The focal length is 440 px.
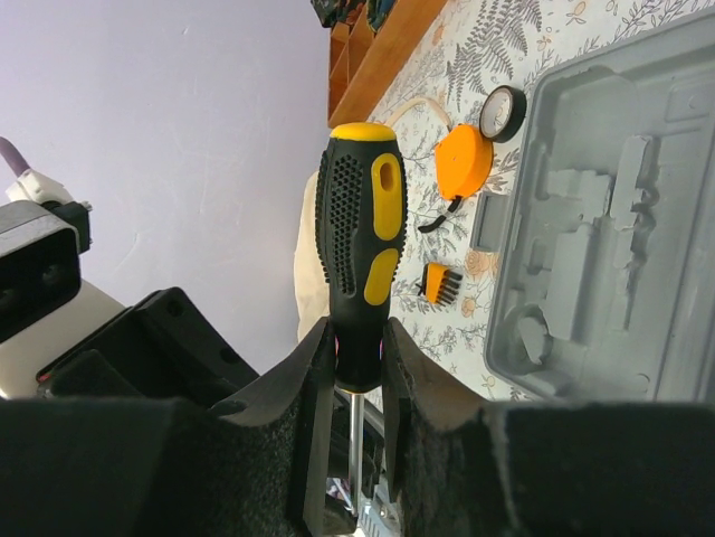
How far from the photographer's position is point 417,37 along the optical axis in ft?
1.655

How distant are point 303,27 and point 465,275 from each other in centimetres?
65.2

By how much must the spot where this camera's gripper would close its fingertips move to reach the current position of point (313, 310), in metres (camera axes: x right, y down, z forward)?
(-0.070, 0.036, 0.497)

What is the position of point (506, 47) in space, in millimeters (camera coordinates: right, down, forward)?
(119, -185, 356)

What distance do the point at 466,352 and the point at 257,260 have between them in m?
0.533

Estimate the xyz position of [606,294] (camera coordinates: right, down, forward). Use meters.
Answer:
(0.132, 0.011, 0.235)

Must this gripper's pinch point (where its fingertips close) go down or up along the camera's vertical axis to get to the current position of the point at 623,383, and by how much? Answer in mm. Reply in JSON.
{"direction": "down", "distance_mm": 38}

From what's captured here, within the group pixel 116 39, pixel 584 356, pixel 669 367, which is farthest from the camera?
pixel 116 39

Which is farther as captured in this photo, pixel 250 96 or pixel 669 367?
pixel 250 96

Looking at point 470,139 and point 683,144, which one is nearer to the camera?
point 683,144

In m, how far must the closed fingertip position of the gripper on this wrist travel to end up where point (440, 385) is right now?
0.064

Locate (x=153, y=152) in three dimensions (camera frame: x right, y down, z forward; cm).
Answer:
(-34.8, -20.2, 72.8)

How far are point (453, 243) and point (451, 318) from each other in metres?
0.068

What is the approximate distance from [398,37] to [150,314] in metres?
0.452

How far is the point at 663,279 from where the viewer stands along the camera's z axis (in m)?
0.210

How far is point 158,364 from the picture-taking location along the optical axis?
0.629ft

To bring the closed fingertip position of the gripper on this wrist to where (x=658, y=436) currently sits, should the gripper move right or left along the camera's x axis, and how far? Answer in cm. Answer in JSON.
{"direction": "right", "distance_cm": 2.3}

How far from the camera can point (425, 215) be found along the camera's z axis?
452 mm

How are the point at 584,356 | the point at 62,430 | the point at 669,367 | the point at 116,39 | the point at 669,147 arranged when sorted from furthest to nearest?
the point at 116,39 → the point at 584,356 → the point at 669,147 → the point at 669,367 → the point at 62,430

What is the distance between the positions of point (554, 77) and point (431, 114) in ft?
0.653

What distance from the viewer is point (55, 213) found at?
0.168m

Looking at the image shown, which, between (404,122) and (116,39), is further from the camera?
(116,39)

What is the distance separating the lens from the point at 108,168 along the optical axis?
70.6 cm

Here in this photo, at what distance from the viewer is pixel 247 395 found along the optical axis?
8.2cm

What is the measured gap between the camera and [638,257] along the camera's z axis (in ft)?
0.721

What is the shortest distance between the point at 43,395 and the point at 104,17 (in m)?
0.754

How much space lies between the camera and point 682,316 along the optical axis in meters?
0.185
